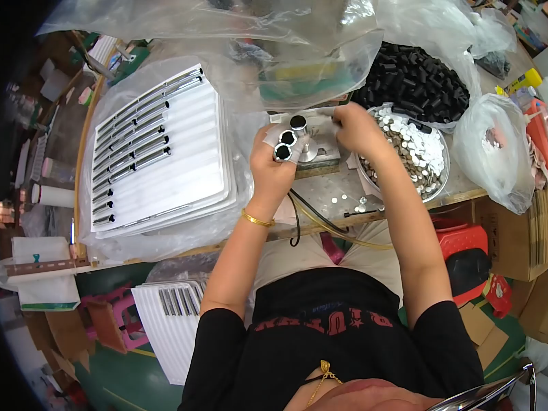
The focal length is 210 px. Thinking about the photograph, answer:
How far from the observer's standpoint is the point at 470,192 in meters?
0.34

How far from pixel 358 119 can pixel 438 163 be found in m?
0.25

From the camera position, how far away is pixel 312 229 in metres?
0.40

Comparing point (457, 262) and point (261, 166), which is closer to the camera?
point (261, 166)

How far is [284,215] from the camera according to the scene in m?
0.43

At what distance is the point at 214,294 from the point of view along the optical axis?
31.6 centimetres

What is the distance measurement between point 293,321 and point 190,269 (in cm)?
53.3

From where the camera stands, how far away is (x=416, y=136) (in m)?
0.35

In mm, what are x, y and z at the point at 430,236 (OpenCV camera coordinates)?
(244, 47, 263)

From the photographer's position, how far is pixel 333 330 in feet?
0.82

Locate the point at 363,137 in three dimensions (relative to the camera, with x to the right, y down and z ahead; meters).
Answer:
(0.127, -0.101, 0.279)

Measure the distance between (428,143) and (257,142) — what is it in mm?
358

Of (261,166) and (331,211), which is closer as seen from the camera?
(261,166)

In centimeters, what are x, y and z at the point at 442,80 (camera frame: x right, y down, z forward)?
(36.7, -29.8, 30.2)

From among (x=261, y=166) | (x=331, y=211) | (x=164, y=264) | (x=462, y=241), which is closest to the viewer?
(x=261, y=166)

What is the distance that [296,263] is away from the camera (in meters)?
0.49

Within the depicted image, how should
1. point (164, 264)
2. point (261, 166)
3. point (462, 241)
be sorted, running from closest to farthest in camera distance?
point (261, 166)
point (462, 241)
point (164, 264)

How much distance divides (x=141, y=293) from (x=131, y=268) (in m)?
0.99

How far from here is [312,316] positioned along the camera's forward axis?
29.3 centimetres

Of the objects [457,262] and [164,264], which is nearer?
[457,262]

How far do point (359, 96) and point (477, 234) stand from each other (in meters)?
0.64

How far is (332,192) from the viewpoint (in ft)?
1.39

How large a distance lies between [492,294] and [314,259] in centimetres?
132.3
